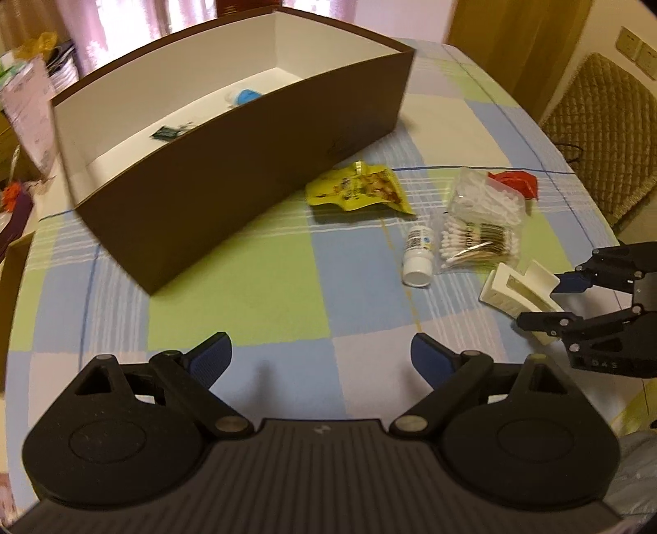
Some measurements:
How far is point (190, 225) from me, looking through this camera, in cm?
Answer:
21.3
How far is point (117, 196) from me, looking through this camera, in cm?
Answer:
14.7
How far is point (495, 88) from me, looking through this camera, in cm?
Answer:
47.4
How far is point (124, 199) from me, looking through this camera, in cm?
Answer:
15.2
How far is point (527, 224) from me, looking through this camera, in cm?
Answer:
29.3
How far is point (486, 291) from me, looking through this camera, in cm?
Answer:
22.4
